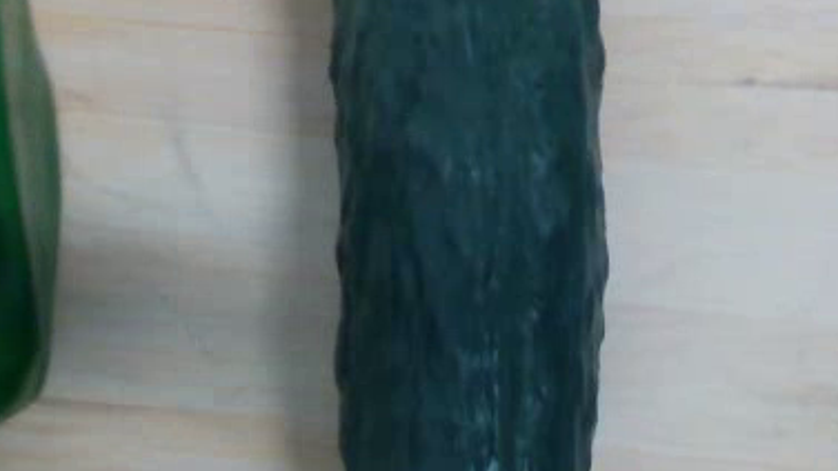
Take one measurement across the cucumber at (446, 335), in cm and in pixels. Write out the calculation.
Physical span ≈ 3.6 cm
Endpoints: (340, 338), (604, 331)
Span in the image = sqrt((604 - 340)^2 + (338 - 331)^2) = 264 px
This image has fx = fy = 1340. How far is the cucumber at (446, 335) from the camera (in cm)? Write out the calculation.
Depth = focal length * physical span / span in the image = 1340 * 3.6 / 264 = 18.3 cm
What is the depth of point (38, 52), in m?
0.210
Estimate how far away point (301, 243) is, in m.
0.214
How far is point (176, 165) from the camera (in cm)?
21.5
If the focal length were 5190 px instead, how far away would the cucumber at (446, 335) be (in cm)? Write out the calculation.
Depth = focal length * physical span / span in the image = 5190 * 3.6 / 264 = 70.8 cm
